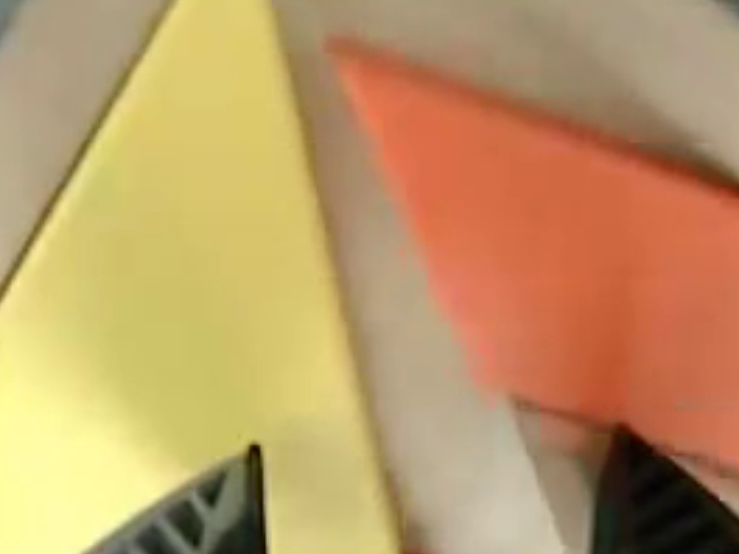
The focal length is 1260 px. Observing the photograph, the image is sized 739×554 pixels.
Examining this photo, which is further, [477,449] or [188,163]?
[477,449]

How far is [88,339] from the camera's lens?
0.118m

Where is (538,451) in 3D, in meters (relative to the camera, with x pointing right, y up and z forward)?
(0.017, -0.018, 0.126)

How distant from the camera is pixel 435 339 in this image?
0.408ft

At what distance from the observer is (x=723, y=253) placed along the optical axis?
0.384ft

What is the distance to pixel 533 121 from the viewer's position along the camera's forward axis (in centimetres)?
11.3

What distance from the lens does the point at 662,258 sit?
0.117m

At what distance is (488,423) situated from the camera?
5.13 inches

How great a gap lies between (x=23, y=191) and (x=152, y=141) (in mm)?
12

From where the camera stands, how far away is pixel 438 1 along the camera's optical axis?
11.1 centimetres

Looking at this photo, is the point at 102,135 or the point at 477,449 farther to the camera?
the point at 477,449

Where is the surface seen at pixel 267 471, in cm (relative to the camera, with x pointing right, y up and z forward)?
(-1.0, -1.9, 12.5)

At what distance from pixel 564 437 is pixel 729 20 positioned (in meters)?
0.043

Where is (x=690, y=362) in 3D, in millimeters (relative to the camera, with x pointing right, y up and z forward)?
(31, -8, 122)

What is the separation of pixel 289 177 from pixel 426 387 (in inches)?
1.10

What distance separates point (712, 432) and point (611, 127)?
0.108ft

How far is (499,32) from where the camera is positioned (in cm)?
11.2

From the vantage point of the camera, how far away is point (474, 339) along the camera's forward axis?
0.121 m

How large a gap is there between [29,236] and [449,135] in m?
0.038

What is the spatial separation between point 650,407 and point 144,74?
2.27 inches
